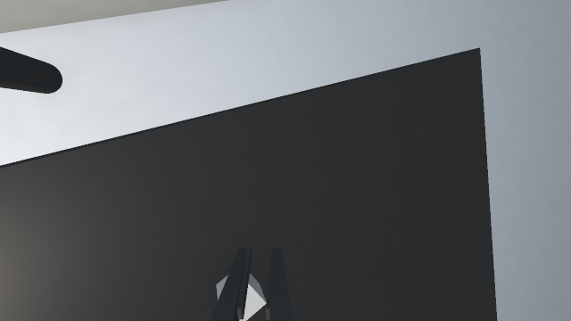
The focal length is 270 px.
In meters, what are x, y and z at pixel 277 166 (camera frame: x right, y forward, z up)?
(-0.008, 0.270, -0.006)

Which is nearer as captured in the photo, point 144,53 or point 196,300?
point 196,300

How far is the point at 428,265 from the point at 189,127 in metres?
0.335

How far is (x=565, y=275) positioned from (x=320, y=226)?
2.394 meters

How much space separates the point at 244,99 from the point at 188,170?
0.772m

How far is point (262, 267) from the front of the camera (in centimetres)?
28.3

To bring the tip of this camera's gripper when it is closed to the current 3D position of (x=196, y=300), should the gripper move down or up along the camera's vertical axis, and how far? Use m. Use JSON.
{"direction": "down", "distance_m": 0.097}

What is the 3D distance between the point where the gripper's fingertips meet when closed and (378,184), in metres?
0.223

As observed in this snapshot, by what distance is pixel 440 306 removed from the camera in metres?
0.372

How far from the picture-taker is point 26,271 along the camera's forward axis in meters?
0.220

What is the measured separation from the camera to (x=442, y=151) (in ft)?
1.083

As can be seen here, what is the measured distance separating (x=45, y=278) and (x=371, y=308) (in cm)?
33.4

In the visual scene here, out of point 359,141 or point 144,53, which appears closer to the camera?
point 359,141

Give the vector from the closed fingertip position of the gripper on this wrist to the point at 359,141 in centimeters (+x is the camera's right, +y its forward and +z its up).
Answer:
(9.0, 17.3, 6.1)

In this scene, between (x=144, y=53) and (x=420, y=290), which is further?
(x=144, y=53)

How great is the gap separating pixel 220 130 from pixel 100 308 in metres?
0.189

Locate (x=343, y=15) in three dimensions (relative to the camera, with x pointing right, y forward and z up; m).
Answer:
(0.223, 1.043, 0.553)

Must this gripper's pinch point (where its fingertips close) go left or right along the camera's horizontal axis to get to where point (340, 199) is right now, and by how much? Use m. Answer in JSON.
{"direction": "right", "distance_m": 0.071}

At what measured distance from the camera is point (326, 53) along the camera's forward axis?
3.433 feet

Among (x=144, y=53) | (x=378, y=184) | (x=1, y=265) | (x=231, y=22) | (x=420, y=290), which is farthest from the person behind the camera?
(x=231, y=22)

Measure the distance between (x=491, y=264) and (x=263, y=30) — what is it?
2.994 ft

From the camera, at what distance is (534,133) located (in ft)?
4.812

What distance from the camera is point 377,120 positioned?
29.6 cm

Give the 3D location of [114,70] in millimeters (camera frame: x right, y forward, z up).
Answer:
(-531, 849, 278)

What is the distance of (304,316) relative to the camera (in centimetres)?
30.8

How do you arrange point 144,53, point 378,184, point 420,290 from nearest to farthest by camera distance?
point 378,184, point 420,290, point 144,53

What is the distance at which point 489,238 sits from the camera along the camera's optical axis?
0.380 metres
